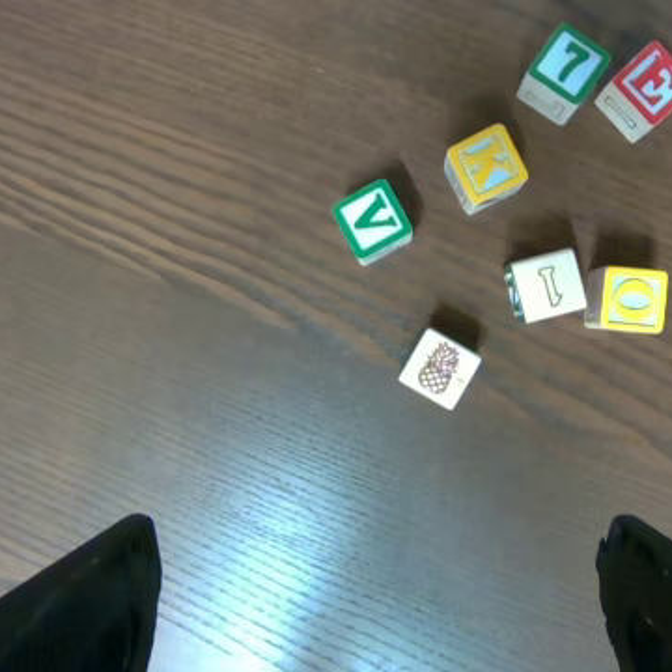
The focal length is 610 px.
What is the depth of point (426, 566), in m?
0.33
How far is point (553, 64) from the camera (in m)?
0.29
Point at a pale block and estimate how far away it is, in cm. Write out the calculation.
Location: (441, 364)
Endpoints: (414, 354), (467, 384)
Apparent size = sqrt((467 - 414)^2 + (384 - 354)^2) = 61 px
True size: about 2.9 cm
Depth = focal length * true size / apparent size = 610 * 2.9 / 61 = 29.0 cm
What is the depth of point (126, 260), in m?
0.33
